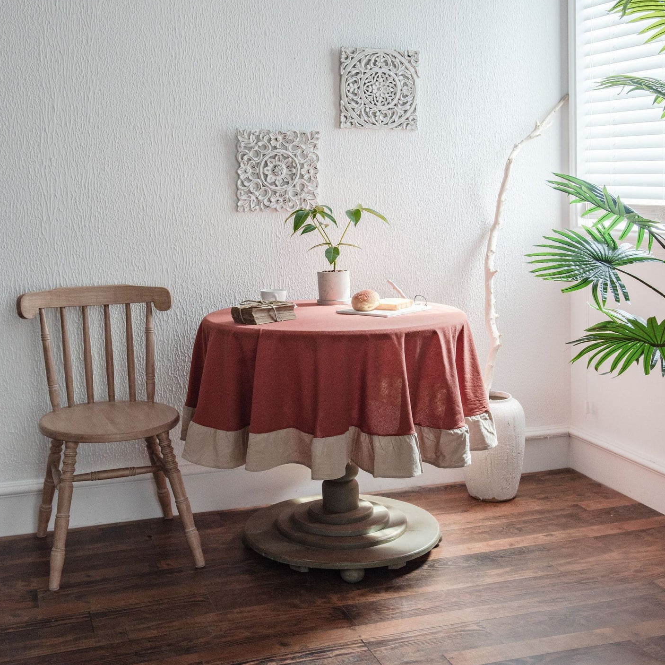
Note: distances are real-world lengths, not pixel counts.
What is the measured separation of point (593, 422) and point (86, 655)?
86.8 inches

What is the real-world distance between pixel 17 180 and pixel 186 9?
85 centimetres

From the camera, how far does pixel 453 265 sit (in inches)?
121

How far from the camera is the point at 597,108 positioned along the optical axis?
3.02m

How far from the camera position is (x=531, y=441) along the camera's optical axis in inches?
129

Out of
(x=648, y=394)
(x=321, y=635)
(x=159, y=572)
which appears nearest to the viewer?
(x=321, y=635)

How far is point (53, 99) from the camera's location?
258cm

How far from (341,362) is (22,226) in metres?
1.28

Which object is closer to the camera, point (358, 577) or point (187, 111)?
point (358, 577)

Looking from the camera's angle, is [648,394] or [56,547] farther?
[648,394]

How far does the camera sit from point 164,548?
2541 mm

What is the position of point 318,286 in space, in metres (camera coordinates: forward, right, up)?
(2.76, -0.05, 0.17)

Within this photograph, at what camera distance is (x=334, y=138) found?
289 centimetres

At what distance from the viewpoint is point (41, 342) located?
2663 mm

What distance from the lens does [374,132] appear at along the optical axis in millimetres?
2932

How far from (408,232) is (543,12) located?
3.54ft

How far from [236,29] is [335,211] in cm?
76

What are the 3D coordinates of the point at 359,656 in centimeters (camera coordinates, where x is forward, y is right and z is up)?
(189, 7, -82)

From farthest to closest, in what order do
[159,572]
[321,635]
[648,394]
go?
[648,394]
[159,572]
[321,635]

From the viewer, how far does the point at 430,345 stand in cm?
219

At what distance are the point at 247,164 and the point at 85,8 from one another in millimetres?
754

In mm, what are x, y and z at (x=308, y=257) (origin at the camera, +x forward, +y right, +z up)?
(2912, -94, 291)
